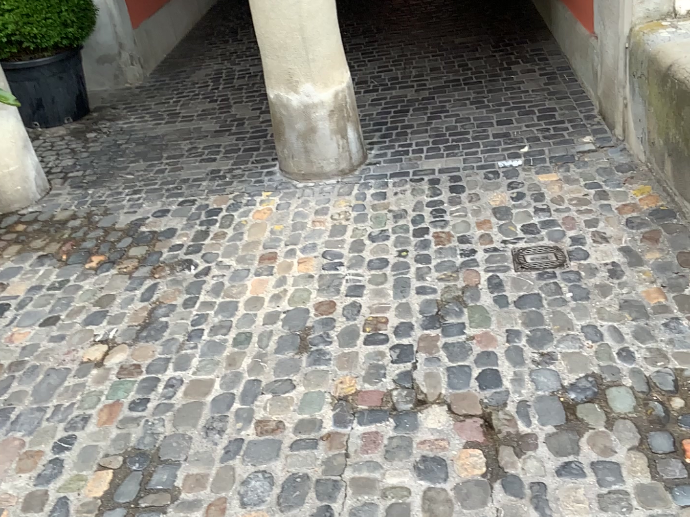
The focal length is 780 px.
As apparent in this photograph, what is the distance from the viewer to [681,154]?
294 centimetres

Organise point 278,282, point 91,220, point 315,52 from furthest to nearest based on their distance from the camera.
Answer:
1. point 91,220
2. point 315,52
3. point 278,282

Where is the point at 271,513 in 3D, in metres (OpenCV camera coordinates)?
(-0.19, 0.67, 2.03)

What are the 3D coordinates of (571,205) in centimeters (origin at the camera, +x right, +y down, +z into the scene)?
(95, -22, 327)

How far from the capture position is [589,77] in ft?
14.0

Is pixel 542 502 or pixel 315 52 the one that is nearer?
pixel 542 502

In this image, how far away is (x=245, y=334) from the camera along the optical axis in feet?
9.24

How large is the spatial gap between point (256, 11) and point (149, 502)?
2.33m

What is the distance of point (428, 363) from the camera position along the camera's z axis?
2.50m

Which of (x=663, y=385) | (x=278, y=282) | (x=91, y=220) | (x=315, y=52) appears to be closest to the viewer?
(x=663, y=385)

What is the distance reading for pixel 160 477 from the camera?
7.25 ft

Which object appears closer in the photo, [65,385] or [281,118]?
[65,385]

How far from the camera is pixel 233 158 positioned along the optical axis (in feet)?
14.1

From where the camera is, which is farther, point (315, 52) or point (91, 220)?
point (91, 220)

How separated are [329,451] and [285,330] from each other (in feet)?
2.23

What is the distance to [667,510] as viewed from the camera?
1859 millimetres

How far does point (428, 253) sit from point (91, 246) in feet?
5.20

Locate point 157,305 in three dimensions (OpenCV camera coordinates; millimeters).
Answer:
(-736, 183, 3088)

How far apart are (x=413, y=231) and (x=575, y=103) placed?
5.06ft

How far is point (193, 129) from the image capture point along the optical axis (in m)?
4.84

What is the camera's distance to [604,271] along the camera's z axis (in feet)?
9.22

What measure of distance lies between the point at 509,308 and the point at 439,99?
216cm

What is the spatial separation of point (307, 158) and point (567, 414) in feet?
6.78
